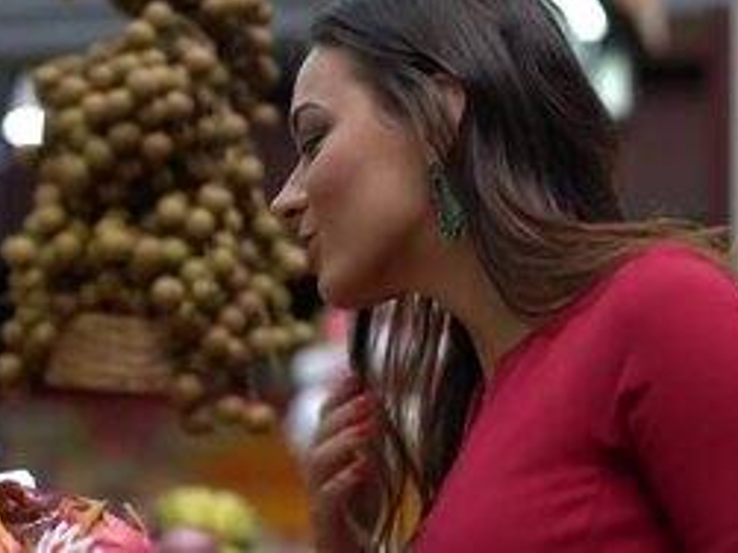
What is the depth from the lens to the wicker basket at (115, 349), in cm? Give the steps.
Opposite edges: (47, 360), (171, 371)
Physical size across the view ≈ 12.6 cm
Size in pixels = √((171 - 47)² + (371 - 360)²) = 124 px
Focal length ≈ 2510 px
Depth = focal length × physical size / size in pixels = 2510 × 12.6 / 124 = 255.0 cm
